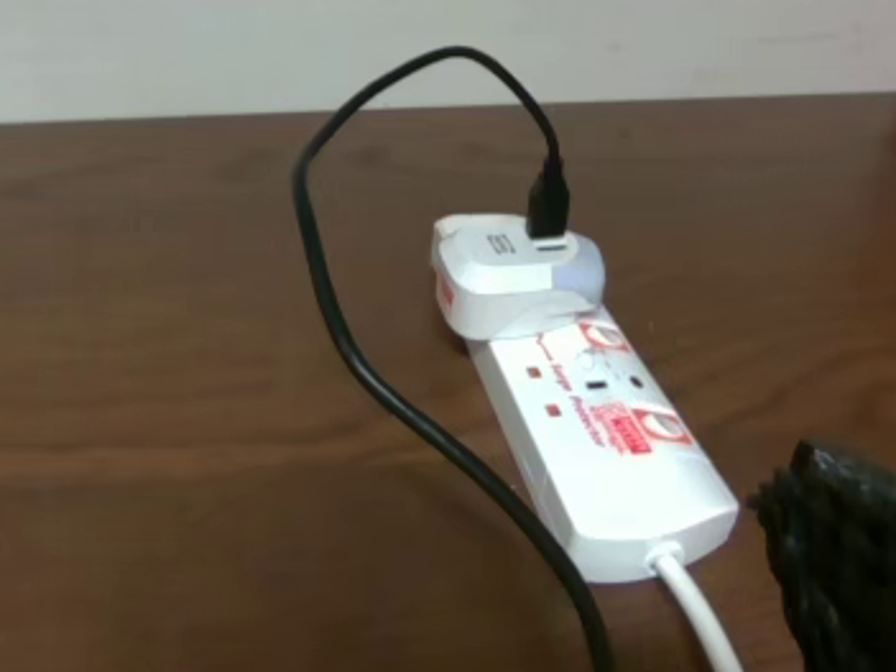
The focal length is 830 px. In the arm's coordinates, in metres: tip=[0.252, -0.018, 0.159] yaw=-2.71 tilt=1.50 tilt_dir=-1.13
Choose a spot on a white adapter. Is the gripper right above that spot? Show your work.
White adapter: pixel (516, 272)
Spot straight below the gripper: below the image
Error right in the image ≈ 0.069 m
Error up in the image ≈ 0.227 m
Image right, in the arm's axes = (cos(yaw), sin(yaw)) = (cos(-2.71), sin(-2.71)) = (-0.908, -0.418)
Image up, in the arm's axes = (-sin(yaw), cos(yaw)) = (0.418, -0.908)
Move = error right * image right + error up * image up = 0.069 * (-0.908, -0.418) + 0.227 * (0.418, -0.908) = (0.032, -0.235) m
Target = tip + move = (0.252, -0.018) + (0.032, -0.235) = (0.284, -0.253) m
Length of the move = sqrt(0.032^2 + (-0.235)^2) = 0.237 m
Lined up (within 0.02 m)? 0.237 >= 0.02, so no
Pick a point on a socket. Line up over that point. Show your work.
Socket: pixel (606, 438)
Spot straight below the gripper: below the image
Error right in the image ≈ 0.092 m
Error up in the image ≈ 0.159 m
Image right, in the arm's axes = (cos(yaw), sin(yaw)) = (cos(-2.71), sin(-2.71)) = (-0.908, -0.418)
Image up, in the arm's axes = (-sin(yaw), cos(yaw)) = (0.418, -0.908)
Move = error right * image right + error up * image up = 0.092 * (-0.908, -0.418) + 0.159 * (0.418, -0.908) = (-0.017, -0.183) m
Target = tip + move = (0.252, -0.018) + (-0.017, -0.183) = (0.235, -0.201) m
Length of the move = sqrt((-0.017)^2 + (-0.183)^2) = 0.184 m
Lined up before the move (within 0.02 m)? 0.184 >= 0.02, so no
